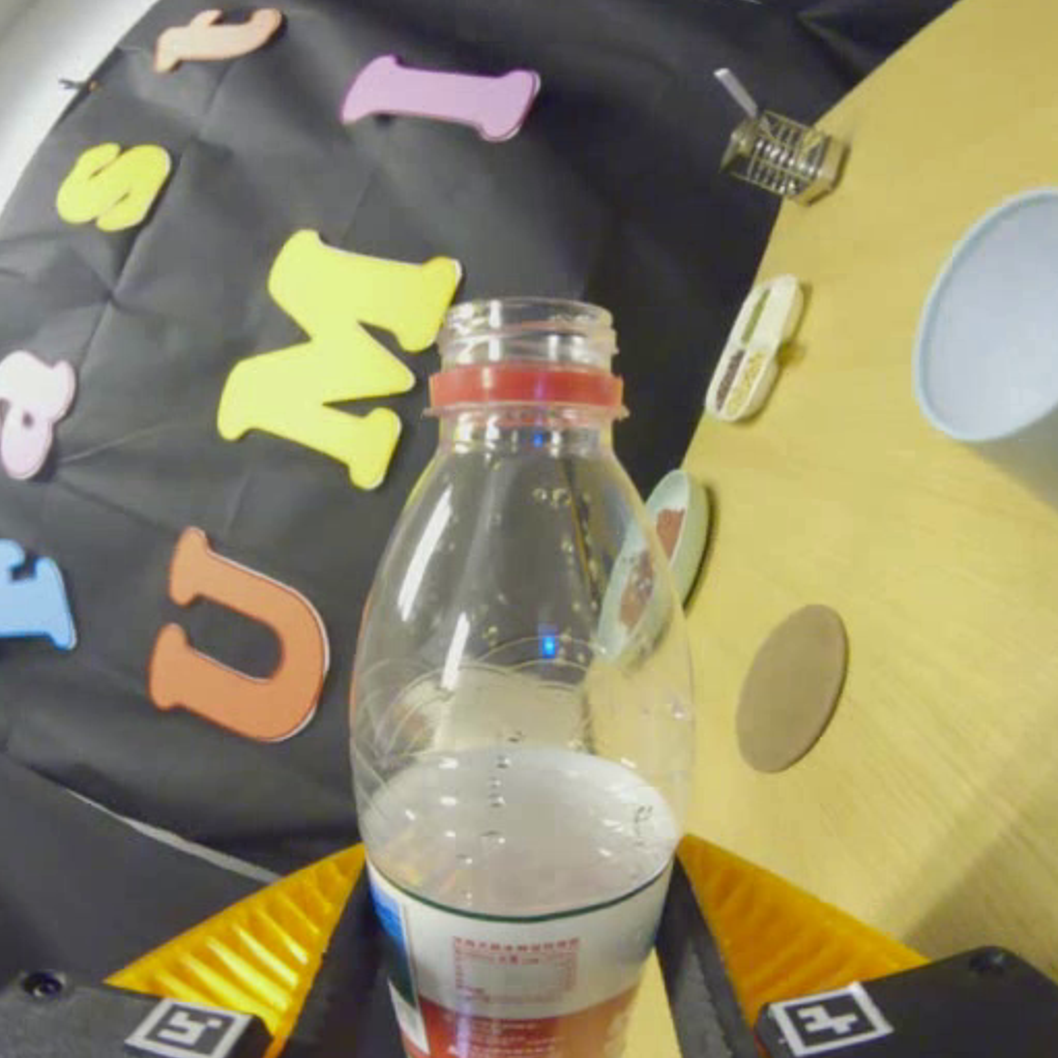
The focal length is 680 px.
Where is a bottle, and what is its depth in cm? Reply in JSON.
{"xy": [520, 676], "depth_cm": 9.7}
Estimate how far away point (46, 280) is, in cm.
81.2
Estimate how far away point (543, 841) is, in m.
0.097
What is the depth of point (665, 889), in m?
0.113
